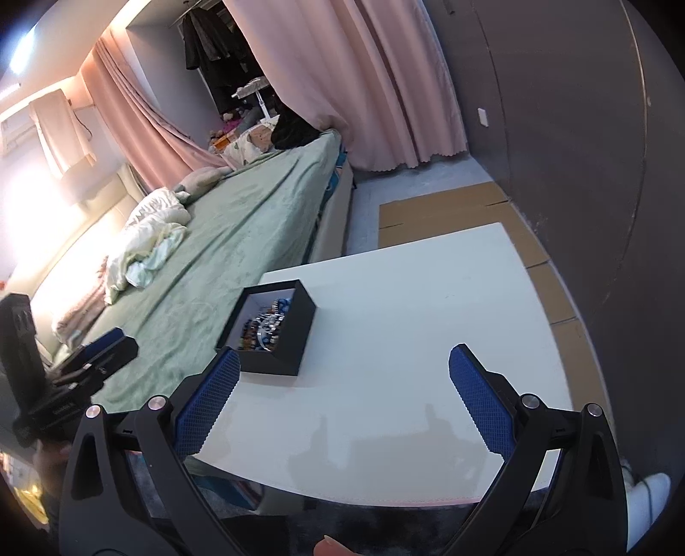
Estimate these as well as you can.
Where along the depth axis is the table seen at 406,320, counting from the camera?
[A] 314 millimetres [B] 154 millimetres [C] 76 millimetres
A

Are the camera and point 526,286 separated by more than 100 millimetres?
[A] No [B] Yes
B

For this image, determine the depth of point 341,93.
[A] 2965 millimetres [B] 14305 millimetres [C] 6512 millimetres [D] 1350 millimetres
D

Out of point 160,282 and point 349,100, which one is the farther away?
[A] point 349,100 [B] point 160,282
A

